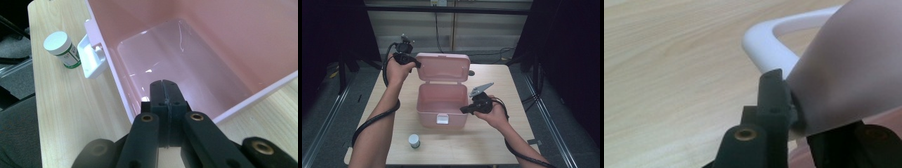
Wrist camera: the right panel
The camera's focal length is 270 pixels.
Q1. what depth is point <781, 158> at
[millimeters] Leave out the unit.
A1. 81

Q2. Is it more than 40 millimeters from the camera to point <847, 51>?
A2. Yes.

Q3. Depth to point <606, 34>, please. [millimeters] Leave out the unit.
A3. 348

